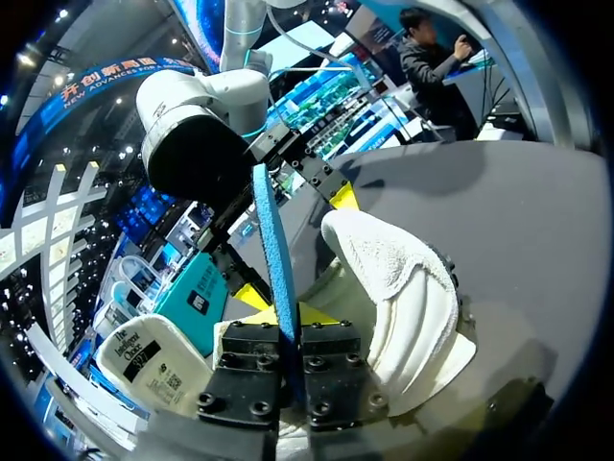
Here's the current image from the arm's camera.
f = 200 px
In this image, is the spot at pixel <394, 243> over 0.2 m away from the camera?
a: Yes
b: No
b
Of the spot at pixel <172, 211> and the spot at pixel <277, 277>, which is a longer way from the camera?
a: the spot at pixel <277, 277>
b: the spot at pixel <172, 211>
b
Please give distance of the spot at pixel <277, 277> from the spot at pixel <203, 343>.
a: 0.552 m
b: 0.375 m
b
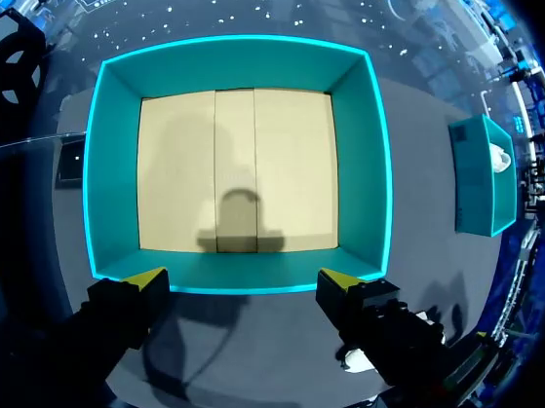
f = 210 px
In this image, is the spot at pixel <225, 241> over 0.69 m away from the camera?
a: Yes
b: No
b
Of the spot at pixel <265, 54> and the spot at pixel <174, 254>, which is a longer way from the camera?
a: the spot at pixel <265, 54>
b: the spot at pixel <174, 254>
b
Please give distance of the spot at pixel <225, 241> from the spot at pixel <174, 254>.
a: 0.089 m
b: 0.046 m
a
